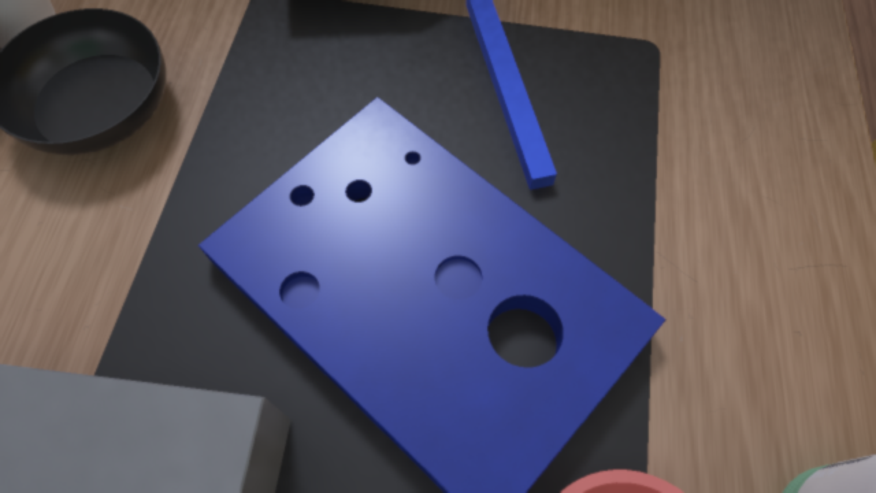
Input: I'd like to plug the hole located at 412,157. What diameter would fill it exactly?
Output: 1 cm
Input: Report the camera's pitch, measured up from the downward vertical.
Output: 26 degrees
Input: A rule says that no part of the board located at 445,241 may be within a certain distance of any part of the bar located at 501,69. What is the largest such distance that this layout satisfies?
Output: 2 cm
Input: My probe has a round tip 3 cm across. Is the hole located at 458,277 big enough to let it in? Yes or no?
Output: no
